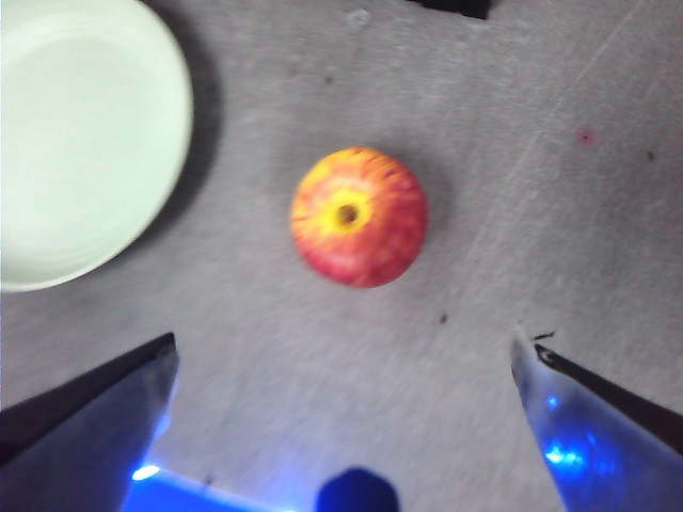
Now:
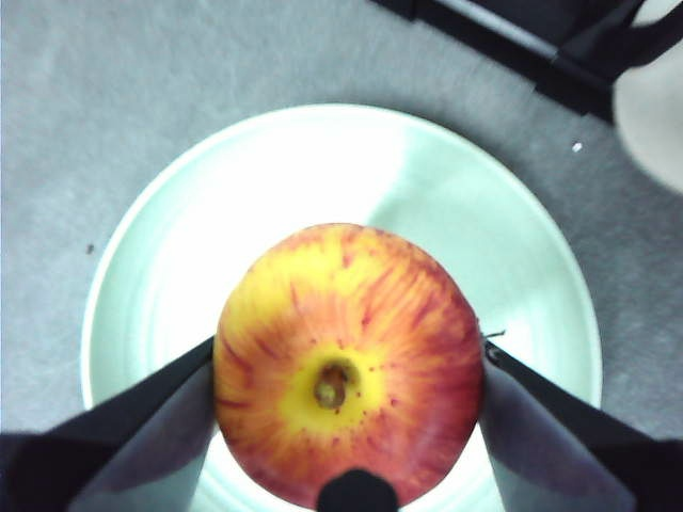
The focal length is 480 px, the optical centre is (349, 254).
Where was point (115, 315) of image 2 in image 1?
out of view
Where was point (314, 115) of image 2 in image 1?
out of view
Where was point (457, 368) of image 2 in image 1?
moved
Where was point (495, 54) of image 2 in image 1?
out of view
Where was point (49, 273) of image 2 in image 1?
out of view
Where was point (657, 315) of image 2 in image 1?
[238, 56]
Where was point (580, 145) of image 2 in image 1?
out of view
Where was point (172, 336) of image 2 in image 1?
out of view
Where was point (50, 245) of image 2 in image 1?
out of view
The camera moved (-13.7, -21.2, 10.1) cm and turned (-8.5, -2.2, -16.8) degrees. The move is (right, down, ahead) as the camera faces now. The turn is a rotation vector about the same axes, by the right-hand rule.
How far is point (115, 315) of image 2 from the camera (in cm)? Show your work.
In image 1: out of view, so can't triangulate
Depth ≈ 20.2 cm
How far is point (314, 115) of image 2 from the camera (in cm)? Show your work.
In image 1: out of view, so can't triangulate
Depth ≈ 18.9 cm
